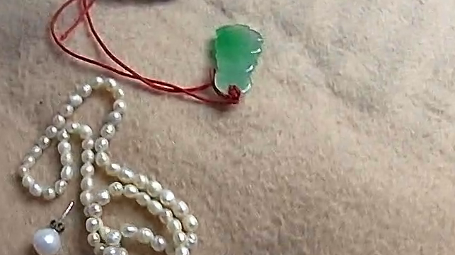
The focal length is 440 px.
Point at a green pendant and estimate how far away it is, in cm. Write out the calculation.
Position in the image: (238, 44)
Edge pixels: (214, 60), (258, 60)
Size in the image = 258 - 214 = 44 px
Physical size ≈ 1.5 cm
Depth = focal length × physical size / size in the image = 440 × 1.5 / 44 = 15.0 cm
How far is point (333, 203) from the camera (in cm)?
12.7
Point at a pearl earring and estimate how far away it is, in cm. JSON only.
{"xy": [45, 242], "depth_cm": 12.2}
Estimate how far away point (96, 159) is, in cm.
13.4
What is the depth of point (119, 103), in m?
0.139
